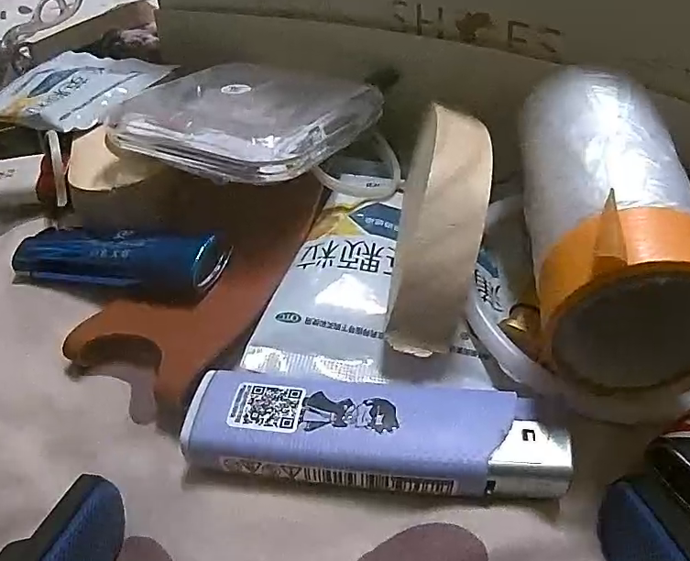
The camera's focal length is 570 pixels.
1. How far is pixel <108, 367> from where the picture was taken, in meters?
Roughly 0.13 meters.
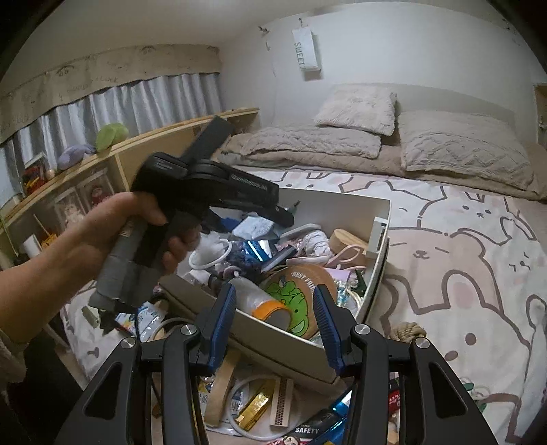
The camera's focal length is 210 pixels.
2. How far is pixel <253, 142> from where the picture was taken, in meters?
Roughly 0.98 meters.
